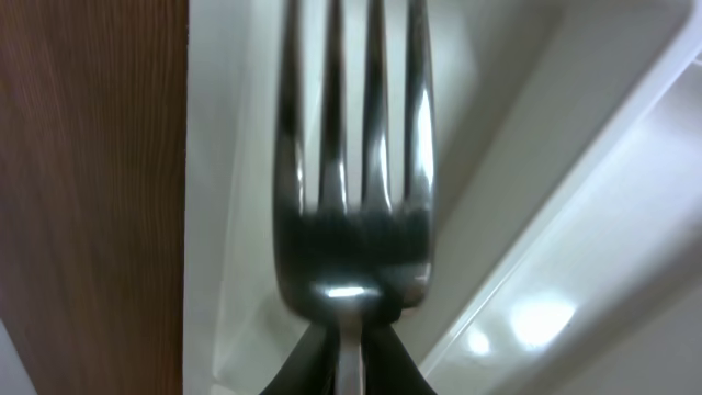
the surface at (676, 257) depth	14.5 centimeters
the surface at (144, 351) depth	34.0 centimeters
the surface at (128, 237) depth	25.2 centimeters
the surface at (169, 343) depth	31.7 centimeters
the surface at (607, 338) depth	17.5 centimeters
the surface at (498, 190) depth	13.8 centimeters
